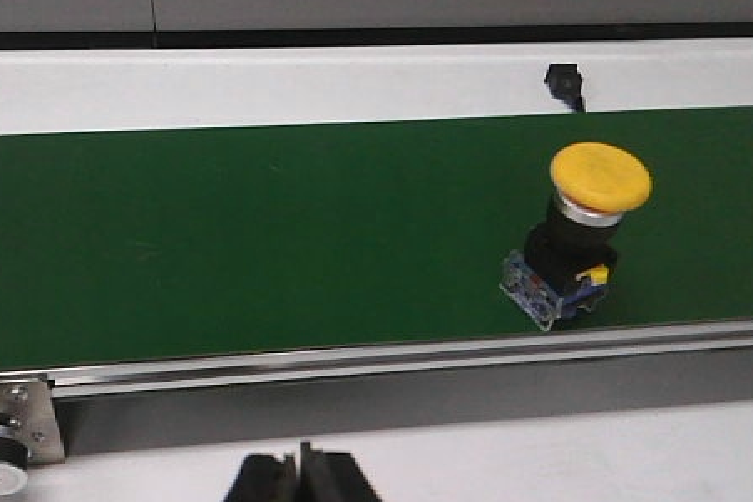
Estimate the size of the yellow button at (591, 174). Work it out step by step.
Actual size ≈ 3.8 cm
Opposite edges: (550, 164), (649, 189)
Apparent size = √((649 - 550)² + (189 - 164)²) = 102 px
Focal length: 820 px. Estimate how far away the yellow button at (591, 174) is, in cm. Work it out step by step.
Distance from the camera = focal length · actual size / apparent size = 820 · 3.8 / 102 = 30.5 cm
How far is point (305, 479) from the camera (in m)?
0.114
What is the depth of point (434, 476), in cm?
39.3
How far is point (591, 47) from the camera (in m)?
0.634
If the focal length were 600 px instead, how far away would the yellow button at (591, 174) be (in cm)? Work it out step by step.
Distance from the camera = focal length · actual size / apparent size = 600 · 3.8 / 102 = 22.4 cm
